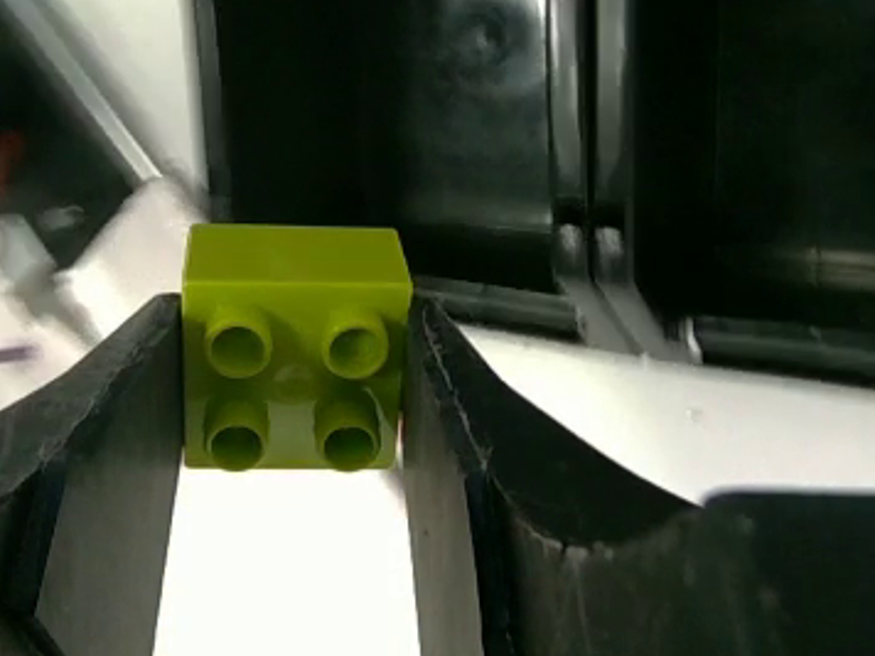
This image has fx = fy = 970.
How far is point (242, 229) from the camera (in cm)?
15.1
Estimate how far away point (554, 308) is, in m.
0.277
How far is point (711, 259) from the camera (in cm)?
28.3
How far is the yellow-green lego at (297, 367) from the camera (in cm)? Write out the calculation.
Physical size: about 3.6 cm
Edges: (297, 227), (297, 468)
Apparent size = 468 - 227 = 241 px
Depth = focal length * physical size / apparent size = 970 * 3.6 / 241 = 14.5 cm
